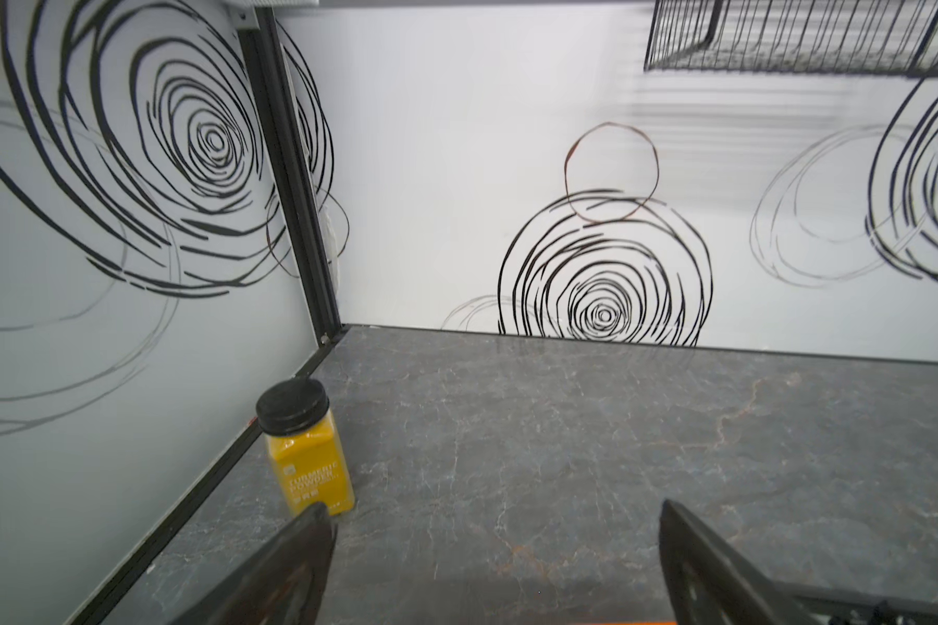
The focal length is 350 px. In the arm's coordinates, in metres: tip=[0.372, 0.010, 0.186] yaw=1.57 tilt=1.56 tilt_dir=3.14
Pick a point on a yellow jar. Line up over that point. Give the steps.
Yellow jar: at (293, 404)
Where the gripper would land: below the image
Gap right in the image ≈ -0.131 m
Gap up in the image ≈ 0.126 m
Image right, in the arm's axes = (cos(yaw), sin(yaw)) = (cos(1.57), sin(1.57)) = (0.001, 1.000)
Image up, in the arm's axes = (-sin(yaw), cos(yaw)) = (-1.000, 0.001)
Move = gap right × image right + gap up × image up = -0.131 × (0.001, 1.000) + 0.126 × (-1.000, 0.001) = (-0.126, -0.131) m
Goal = tip + move = (0.372, 0.010) + (-0.126, -0.131) = (0.246, -0.121) m
Distance to move = √((-0.126)² + (-0.131)²) = 0.182 m
Already lined up (within 0.02 m)? 0.182 ≥ 0.02, so no
